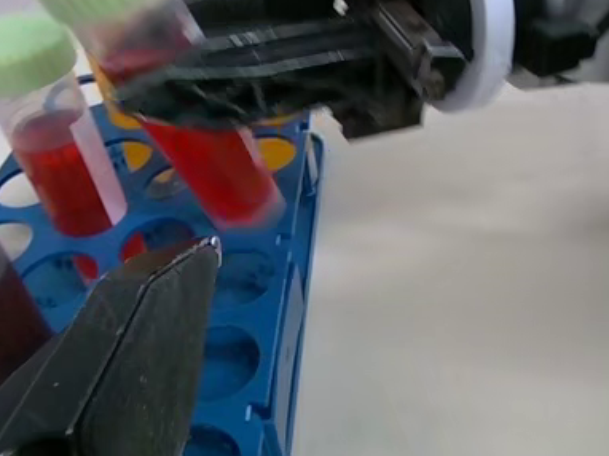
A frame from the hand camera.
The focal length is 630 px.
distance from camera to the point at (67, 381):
7 cm
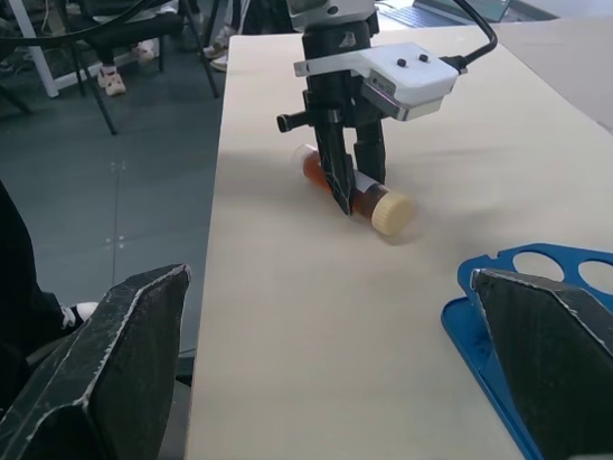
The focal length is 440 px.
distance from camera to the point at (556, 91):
51 cm
